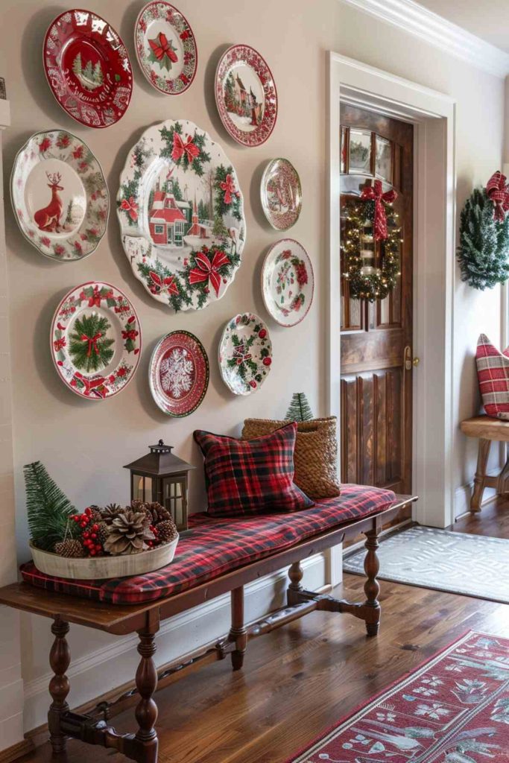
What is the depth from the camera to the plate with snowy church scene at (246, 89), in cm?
320.5
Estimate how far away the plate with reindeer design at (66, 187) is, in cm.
248.8
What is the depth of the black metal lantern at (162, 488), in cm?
261.3
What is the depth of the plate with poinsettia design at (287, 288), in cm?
346.5
